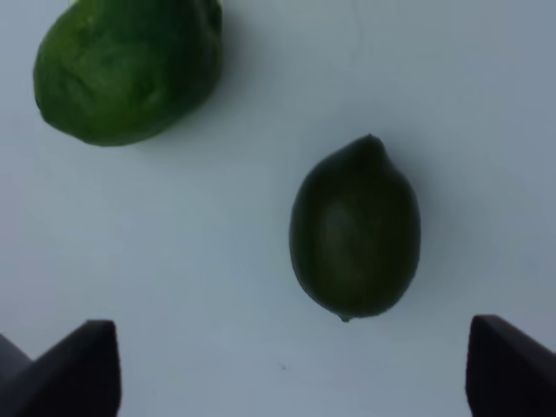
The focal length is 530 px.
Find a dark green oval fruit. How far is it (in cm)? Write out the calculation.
Location: (355, 229)
Edges: (312, 170), (398, 300)
Apparent size = √((398 − 312)² + (300 − 170)²) = 156 px
True size ≈ 6.8 cm
Depth = focal length × true size ÷ apparent size = 530 × 6.8 ÷ 156 = 23.1 cm
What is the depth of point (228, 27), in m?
0.261
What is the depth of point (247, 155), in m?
0.270
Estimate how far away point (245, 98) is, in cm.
26.6
